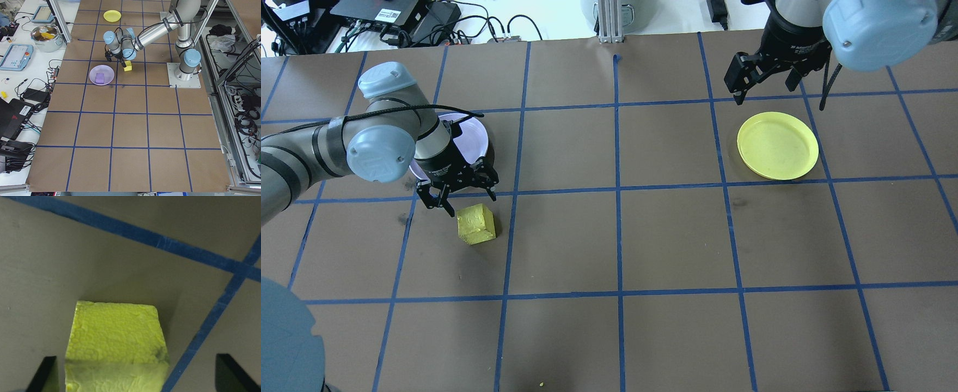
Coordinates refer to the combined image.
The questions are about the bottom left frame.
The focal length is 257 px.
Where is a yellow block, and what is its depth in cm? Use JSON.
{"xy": [115, 348], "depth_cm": 14.9}
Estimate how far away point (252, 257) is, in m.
0.178
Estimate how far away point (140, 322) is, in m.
0.173
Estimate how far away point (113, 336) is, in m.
0.158
